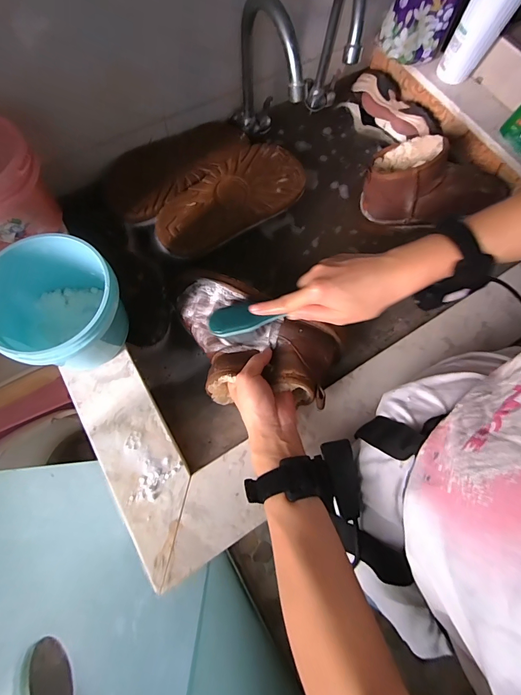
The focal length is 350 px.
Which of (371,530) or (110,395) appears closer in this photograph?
(371,530)

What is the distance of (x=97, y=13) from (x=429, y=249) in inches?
18.98

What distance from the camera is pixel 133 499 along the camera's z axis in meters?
0.383

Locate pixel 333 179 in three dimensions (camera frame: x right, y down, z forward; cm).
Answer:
(13.1, -30.6, 61.5)

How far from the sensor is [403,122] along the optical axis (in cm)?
63.4

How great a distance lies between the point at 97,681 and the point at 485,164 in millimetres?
861

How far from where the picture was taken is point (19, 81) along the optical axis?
394 mm

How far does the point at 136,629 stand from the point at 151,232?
50.4 centimetres

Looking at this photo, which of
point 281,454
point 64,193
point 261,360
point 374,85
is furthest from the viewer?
point 374,85

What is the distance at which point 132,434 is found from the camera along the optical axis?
39.8cm

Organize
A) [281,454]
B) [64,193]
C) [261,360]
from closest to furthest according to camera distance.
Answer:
[281,454]
[261,360]
[64,193]

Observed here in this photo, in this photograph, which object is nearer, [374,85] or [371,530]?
[371,530]

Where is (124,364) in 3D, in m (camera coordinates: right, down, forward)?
(-0.164, 0.018, 0.418)

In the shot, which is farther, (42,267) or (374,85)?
(374,85)

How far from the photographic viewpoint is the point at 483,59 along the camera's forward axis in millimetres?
585

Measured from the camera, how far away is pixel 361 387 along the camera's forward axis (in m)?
0.437

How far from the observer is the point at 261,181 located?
550mm

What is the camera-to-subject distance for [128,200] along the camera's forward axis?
1.782ft

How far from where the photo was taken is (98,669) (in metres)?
0.299

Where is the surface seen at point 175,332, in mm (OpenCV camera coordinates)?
(-127, -26, 514)

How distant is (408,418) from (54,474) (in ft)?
1.226

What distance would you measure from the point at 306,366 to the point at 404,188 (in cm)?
34.8

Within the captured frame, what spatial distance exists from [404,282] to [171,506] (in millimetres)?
325
